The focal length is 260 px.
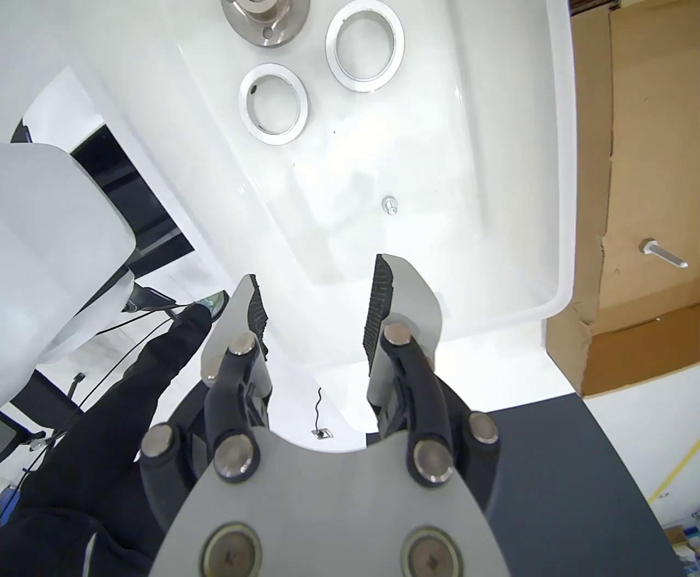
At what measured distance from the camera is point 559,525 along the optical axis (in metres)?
0.555

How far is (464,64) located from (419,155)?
6.3 cm

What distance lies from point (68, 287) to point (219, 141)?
7.44 inches

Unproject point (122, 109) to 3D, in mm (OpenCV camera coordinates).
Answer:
(-164, -131, 191)

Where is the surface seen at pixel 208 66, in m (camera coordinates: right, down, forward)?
(-0.090, -0.150, 0.176)

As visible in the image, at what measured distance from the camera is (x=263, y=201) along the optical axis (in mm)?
229

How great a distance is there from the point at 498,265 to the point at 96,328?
444mm

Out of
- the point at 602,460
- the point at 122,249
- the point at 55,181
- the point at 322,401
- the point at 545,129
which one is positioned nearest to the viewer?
the point at 545,129

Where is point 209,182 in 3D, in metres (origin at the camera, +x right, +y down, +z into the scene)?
(-0.110, -0.083, 0.222)

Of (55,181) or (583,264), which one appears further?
(55,181)

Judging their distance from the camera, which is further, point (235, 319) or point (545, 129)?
point (545, 129)

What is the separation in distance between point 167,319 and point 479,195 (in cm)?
147.5

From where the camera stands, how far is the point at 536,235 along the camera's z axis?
0.755 ft

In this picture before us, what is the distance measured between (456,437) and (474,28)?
8.98 inches

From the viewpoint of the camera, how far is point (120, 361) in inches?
56.29

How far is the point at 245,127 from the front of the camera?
0.197 metres

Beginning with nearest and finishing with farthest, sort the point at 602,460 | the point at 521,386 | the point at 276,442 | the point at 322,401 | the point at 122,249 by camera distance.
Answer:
the point at 276,442 → the point at 122,249 → the point at 521,386 → the point at 602,460 → the point at 322,401

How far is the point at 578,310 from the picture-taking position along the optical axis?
210 mm

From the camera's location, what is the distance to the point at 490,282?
0.855 ft

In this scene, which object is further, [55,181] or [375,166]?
[55,181]

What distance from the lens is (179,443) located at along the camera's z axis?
6.4cm

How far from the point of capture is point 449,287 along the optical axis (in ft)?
0.878

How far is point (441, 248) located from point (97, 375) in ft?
7.334
